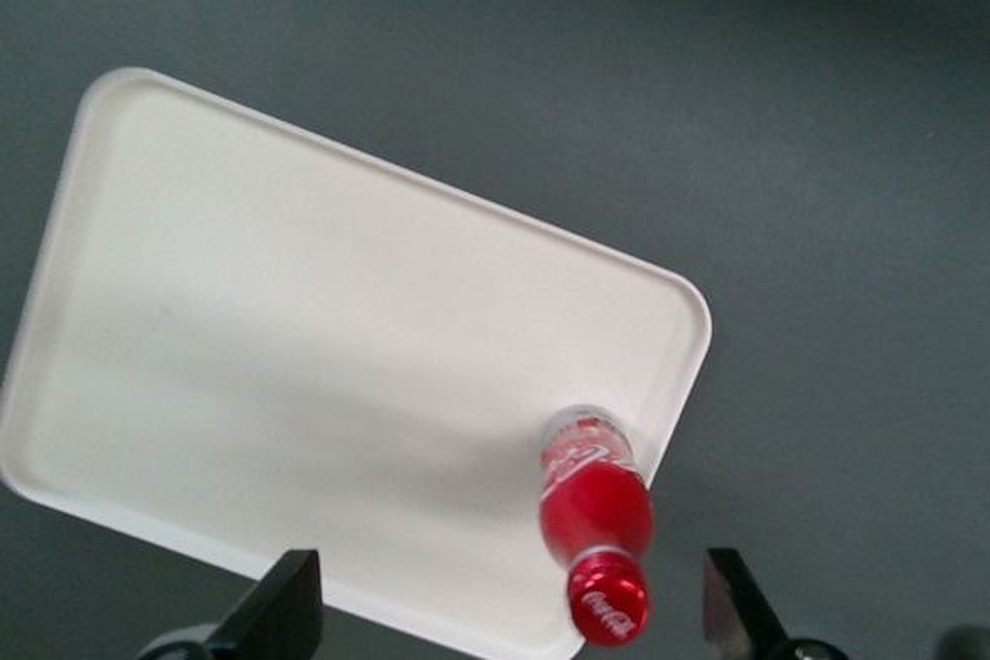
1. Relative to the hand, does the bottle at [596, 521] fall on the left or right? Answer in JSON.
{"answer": "right"}
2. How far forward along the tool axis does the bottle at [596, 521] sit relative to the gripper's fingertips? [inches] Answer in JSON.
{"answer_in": 3.9}
